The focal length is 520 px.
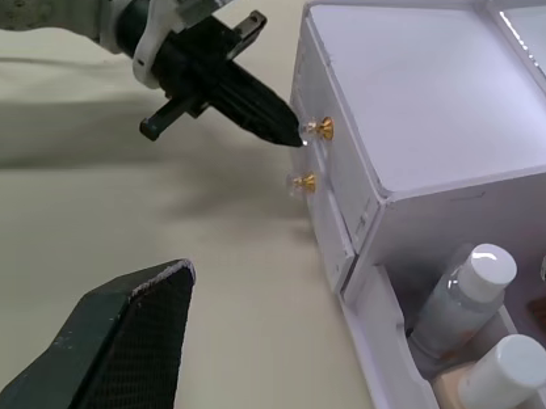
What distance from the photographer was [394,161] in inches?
9.91

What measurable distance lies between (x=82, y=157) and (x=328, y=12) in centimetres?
20.2

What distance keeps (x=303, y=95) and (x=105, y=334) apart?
0.291 m

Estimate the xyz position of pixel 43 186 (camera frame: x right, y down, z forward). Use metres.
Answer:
(-0.156, -0.012, 0.369)

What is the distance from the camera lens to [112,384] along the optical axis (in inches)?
2.59

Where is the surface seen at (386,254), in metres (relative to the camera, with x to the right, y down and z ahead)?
(0.062, 0.027, 0.274)

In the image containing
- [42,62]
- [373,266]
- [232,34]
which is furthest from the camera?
[42,62]

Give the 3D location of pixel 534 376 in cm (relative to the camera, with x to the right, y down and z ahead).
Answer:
(10.2, 6.7, 18.8)

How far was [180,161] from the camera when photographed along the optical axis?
1.272 ft

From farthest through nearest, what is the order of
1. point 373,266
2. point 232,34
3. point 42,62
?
1. point 42,62
2. point 232,34
3. point 373,266

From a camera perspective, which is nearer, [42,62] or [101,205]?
[101,205]

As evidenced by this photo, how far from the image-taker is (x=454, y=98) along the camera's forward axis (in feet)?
0.937

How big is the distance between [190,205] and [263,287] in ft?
0.261

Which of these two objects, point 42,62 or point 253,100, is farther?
point 42,62

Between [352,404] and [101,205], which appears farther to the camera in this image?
[101,205]

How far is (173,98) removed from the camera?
33.6 centimetres

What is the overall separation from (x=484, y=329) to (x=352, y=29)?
19.2 cm

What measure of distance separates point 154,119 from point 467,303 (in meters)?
0.212

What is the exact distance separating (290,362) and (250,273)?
65 millimetres

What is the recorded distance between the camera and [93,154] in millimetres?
387

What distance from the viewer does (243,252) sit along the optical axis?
349 mm

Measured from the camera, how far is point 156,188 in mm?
373

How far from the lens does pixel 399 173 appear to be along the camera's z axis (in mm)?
247
